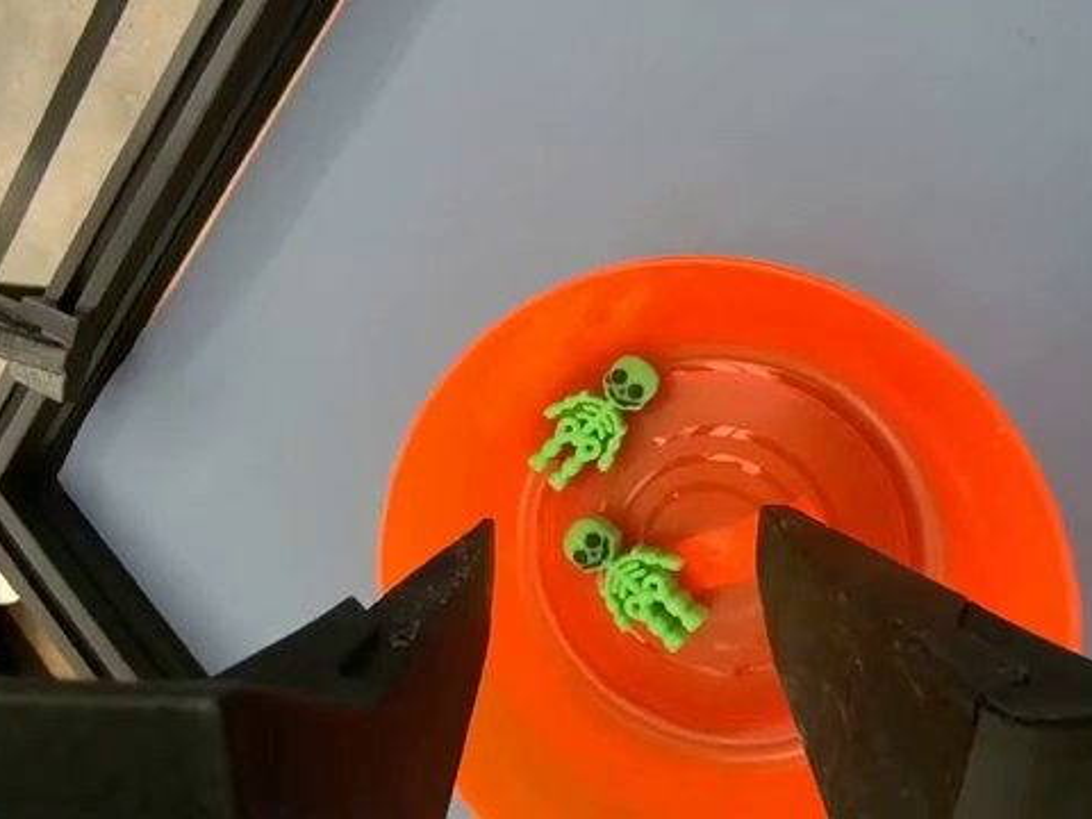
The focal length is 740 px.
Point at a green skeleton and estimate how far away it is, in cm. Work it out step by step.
Location: (588, 412)
Edges: (551, 483), (627, 356)
Size in the image = √((627 - 551)² + (483 - 356)²) = 148 px
Actual size ≈ 3.3 cm
Depth = focal length · actual size / size in the image = 740 · 3.3 / 148 = 16.5 cm
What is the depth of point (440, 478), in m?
0.152
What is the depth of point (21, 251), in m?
1.401
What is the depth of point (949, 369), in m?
0.109
